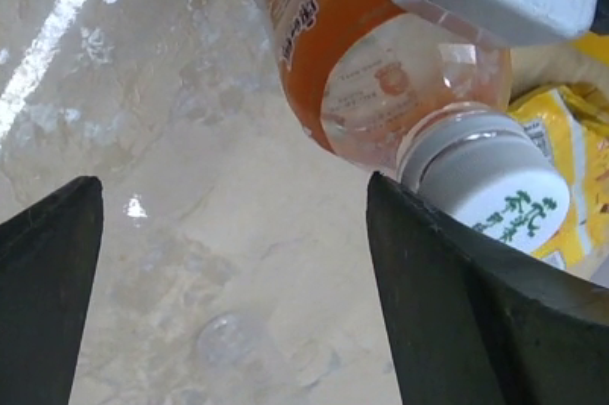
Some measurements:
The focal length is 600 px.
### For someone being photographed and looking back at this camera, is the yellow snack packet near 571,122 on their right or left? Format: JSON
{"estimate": "left"}

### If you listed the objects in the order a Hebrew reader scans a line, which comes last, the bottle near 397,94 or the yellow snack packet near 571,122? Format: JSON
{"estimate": "the bottle"}

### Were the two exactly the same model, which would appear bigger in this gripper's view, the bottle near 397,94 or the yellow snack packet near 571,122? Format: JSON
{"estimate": "the bottle"}

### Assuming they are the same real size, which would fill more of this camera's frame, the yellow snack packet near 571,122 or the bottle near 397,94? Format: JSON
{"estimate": "the bottle"}

